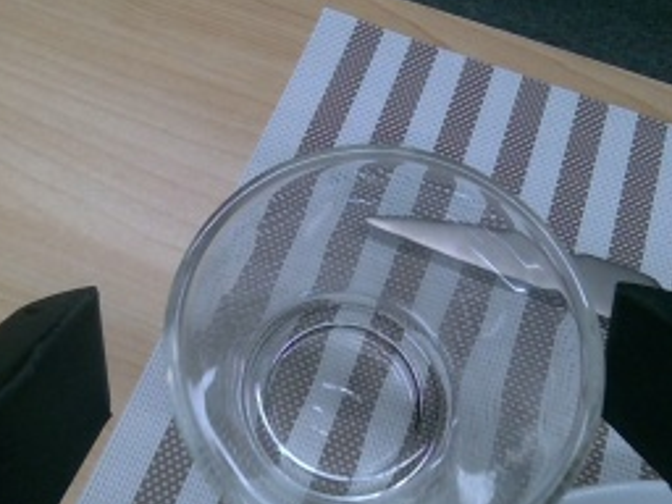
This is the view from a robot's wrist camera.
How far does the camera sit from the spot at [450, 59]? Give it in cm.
around 22.8 centimetres

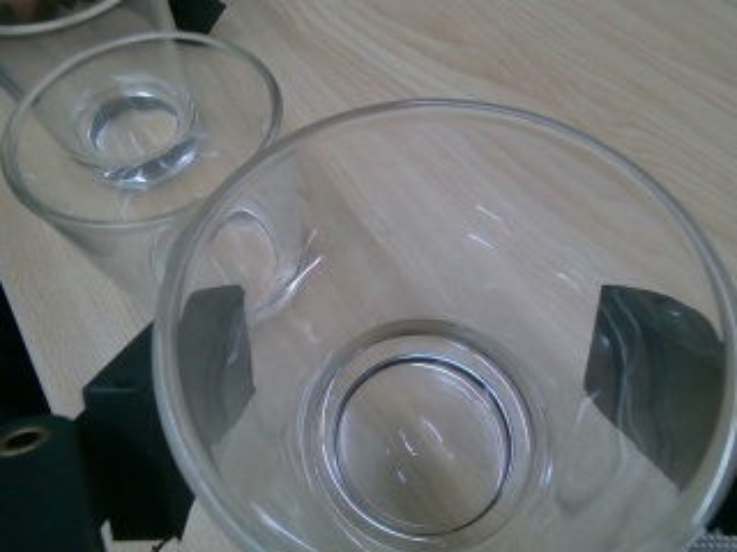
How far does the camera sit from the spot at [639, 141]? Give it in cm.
around 24.3 centimetres

